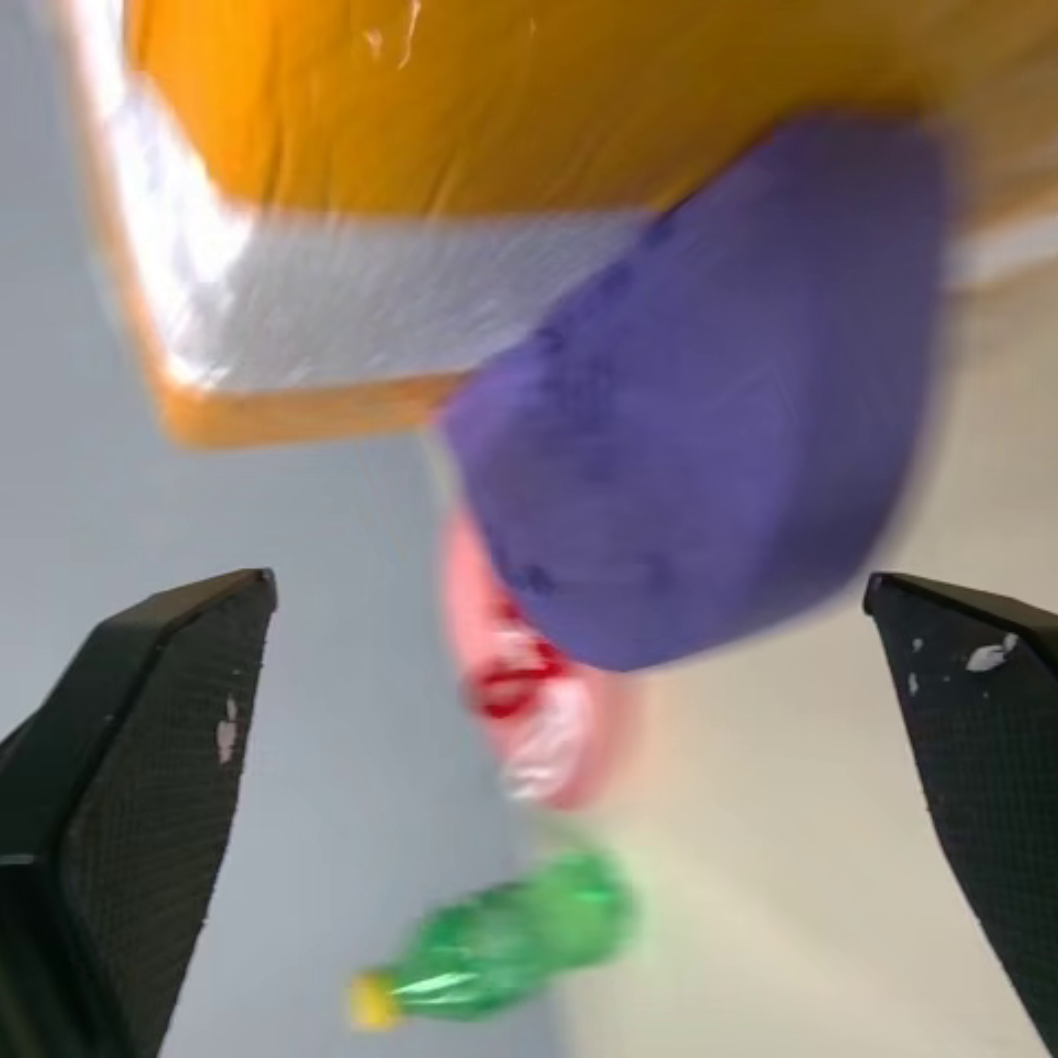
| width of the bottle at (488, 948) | 0.063 m. |
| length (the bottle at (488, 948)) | 0.162 m. |
